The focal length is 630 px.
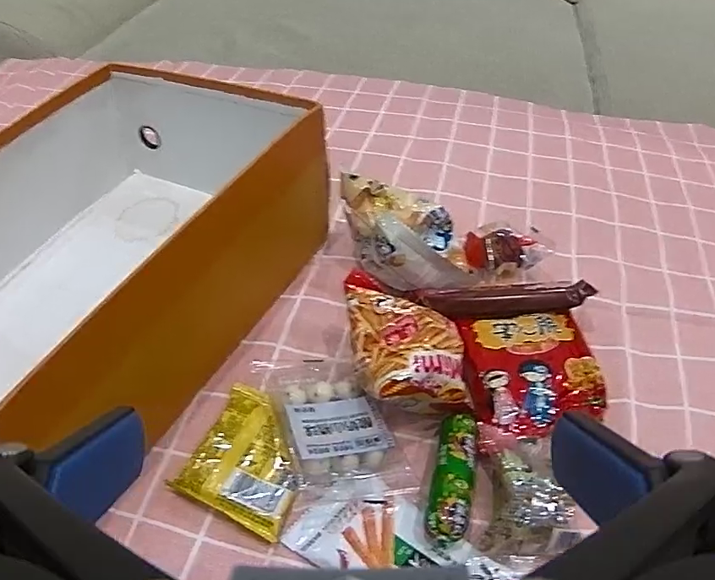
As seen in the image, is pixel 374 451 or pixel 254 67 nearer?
pixel 374 451

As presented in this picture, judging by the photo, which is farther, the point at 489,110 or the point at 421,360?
the point at 489,110

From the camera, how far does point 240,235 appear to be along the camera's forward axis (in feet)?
1.238

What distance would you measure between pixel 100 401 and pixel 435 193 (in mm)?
335

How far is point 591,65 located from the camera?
0.775 metres

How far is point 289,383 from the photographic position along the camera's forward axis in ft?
1.229

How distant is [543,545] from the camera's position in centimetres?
29.5

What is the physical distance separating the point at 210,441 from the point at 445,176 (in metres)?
0.319

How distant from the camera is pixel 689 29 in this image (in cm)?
84.1

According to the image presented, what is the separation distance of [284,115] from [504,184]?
0.704ft

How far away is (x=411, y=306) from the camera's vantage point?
369 mm

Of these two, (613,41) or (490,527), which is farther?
(613,41)

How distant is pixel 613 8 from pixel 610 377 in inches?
29.82

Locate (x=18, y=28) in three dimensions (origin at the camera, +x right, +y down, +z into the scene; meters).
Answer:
(-0.516, -0.394, 0.803)

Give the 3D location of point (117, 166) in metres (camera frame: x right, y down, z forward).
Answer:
(-0.219, -0.111, 0.540)

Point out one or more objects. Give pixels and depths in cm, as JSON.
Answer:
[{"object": "snacks", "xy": [444, 371], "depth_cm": 34.8}, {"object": "box", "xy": [191, 287], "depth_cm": 34.8}]

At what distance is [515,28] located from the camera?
81.7 centimetres

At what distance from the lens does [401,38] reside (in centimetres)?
78.2
